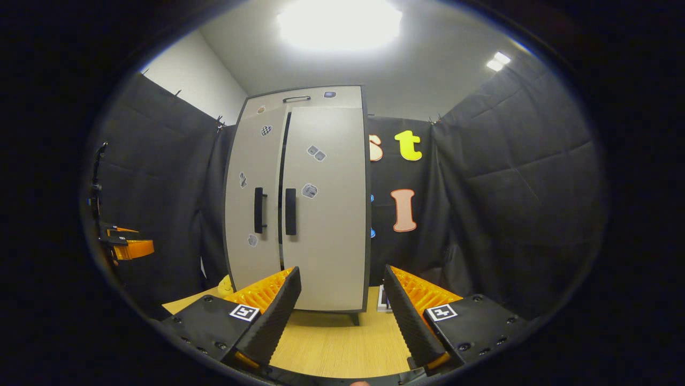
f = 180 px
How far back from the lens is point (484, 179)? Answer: About 63.7 cm from the camera.
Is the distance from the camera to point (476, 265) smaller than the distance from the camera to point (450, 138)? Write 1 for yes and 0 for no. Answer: 1
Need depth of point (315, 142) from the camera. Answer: It's 47.3 cm away.
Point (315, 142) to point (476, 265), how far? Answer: They're about 103.2 cm apart.
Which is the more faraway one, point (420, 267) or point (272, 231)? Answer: point (420, 267)
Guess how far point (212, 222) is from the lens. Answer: The depth is 91.5 cm.
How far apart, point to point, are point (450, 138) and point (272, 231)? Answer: I'd say 116.5 cm.
